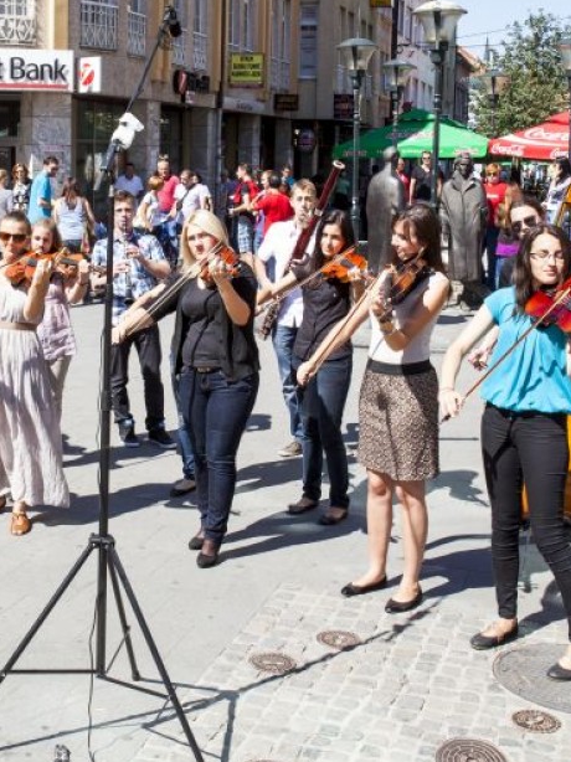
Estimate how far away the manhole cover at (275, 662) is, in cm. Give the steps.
Edges: (249, 662), (296, 662)
True size ≈ 20.1 cm
Size in the image = 296 - 249 = 47 px
Focal length ≈ 1120 px
Depth = focal length * true size / size in the image = 1120 * 20.1 / 47 = 479.0 cm
